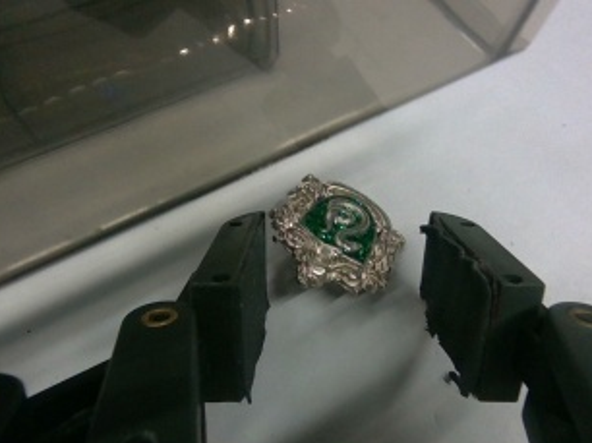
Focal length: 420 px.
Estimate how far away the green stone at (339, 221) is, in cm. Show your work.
Actual size: about 1.8 cm
Edges: (313, 207), (374, 240)
Size in the image = sqrt((374 - 313)^2 + (240 - 207)^2) = 69 px
Depth = focal length * actual size / size in the image = 420 * 1.8 / 69 = 11.0 cm
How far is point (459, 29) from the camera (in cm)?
16.9
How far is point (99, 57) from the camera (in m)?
0.12
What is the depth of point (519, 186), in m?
0.13
